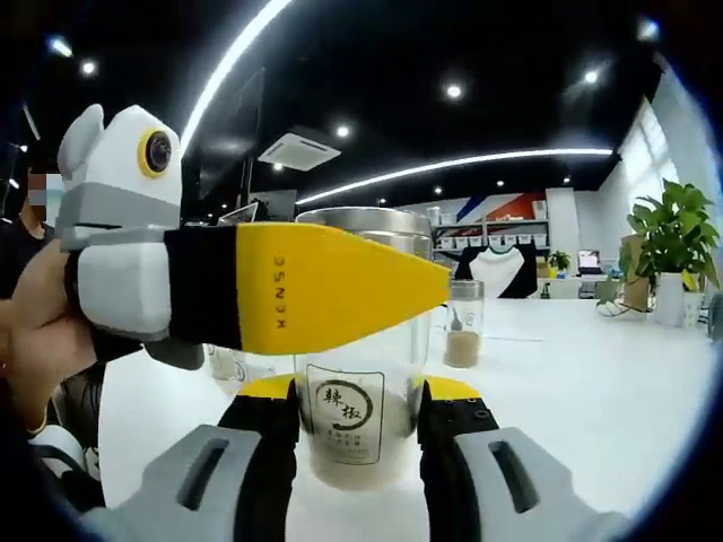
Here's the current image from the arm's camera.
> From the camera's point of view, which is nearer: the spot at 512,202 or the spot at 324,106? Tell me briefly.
The spot at 324,106 is in front.
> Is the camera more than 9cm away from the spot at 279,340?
no
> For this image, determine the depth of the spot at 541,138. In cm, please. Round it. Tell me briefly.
The depth is 253cm.
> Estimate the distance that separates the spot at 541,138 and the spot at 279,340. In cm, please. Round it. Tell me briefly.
It comes to 441cm.
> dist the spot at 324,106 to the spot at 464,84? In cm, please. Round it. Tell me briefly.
Roughly 170cm.
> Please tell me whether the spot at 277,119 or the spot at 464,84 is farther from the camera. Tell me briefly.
The spot at 277,119 is further away.
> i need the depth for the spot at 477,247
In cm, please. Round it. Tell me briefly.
Around 120cm.
